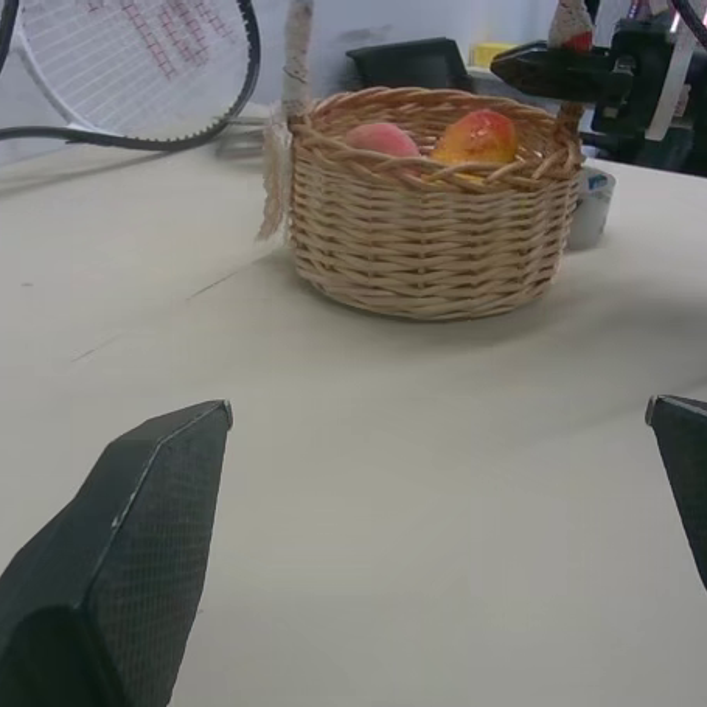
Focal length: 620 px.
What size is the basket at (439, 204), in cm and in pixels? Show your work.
True size ~ 18.6 cm
Edge pixels: (287, 201), (573, 208)
Size in pixels = sqrt((573 - 287)**2 + (208 - 201)**2) = 286 px
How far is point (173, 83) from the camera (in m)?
0.773
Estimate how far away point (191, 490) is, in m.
0.083
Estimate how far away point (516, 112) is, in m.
0.442
